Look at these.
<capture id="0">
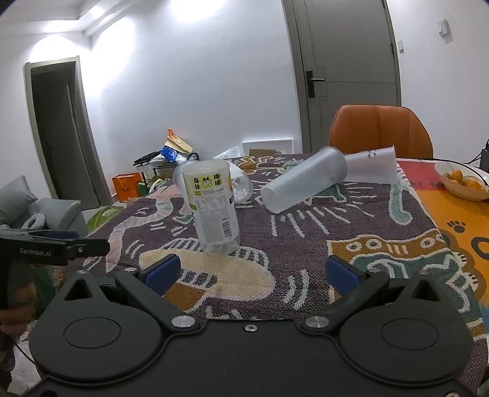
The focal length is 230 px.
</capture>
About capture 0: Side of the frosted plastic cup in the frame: right.
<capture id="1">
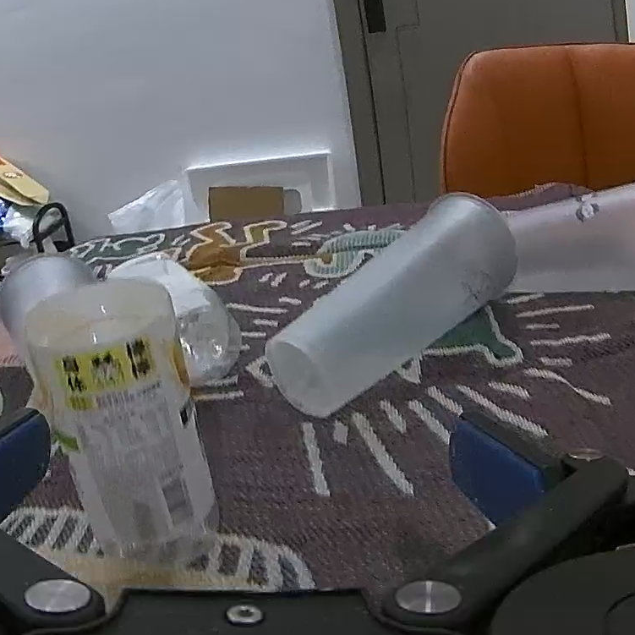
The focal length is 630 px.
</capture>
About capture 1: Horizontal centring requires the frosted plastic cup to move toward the left.
